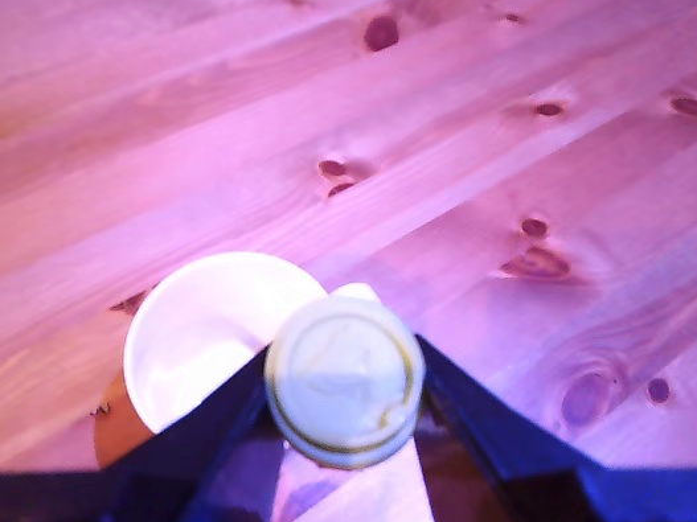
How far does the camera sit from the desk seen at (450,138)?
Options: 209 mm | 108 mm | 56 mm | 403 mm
403 mm
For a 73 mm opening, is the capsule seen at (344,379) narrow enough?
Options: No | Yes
Yes
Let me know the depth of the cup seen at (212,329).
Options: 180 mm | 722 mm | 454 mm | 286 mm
286 mm
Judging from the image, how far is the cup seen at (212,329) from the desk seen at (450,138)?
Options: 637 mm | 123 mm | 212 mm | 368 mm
212 mm
